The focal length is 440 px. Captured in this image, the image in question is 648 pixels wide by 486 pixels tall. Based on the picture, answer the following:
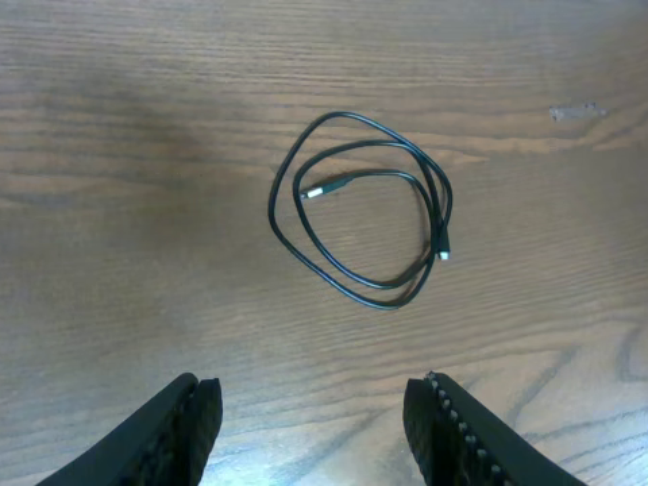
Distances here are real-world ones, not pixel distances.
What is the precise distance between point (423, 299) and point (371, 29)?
253 mm

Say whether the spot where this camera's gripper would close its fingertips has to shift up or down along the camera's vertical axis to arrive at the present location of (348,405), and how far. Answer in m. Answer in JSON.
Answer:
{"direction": "down", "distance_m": 0.079}

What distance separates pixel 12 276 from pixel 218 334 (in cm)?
12.8

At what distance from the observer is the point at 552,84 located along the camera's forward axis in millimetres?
470

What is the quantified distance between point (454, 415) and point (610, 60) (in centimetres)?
59.3

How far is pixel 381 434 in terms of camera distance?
1.003 ft

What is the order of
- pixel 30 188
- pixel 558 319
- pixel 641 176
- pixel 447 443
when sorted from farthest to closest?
pixel 641 176 > pixel 558 319 > pixel 30 188 > pixel 447 443

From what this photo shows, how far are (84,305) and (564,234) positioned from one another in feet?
1.332

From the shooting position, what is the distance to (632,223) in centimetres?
45.0

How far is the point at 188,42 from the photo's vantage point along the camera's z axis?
0.341 metres

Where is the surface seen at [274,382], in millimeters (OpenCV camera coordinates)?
(-33, 93, 292)

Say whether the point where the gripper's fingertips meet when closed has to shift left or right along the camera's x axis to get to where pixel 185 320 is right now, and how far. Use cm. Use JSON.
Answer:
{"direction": "left", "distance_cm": 8.7}

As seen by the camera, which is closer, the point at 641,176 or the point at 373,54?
the point at 373,54

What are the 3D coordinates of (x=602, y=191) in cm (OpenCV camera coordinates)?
(28.3, -5.3, 44.9)

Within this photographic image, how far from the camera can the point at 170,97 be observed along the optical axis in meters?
0.323

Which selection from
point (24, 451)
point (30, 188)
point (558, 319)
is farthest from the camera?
point (558, 319)

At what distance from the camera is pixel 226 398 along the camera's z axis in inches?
10.98

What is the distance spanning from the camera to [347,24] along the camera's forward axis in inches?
15.73

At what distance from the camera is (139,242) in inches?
11.32

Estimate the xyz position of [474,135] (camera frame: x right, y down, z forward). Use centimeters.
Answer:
(14.0, -10.0, 41.3)

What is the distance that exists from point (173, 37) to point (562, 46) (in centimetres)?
42.0

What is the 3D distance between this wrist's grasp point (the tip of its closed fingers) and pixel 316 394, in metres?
0.215

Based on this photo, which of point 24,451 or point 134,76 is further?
point 134,76

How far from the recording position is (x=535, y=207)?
413 mm

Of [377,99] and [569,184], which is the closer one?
[377,99]

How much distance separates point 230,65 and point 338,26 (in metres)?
0.113

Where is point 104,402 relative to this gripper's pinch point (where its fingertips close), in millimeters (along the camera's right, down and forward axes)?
(-128, 61, 161)
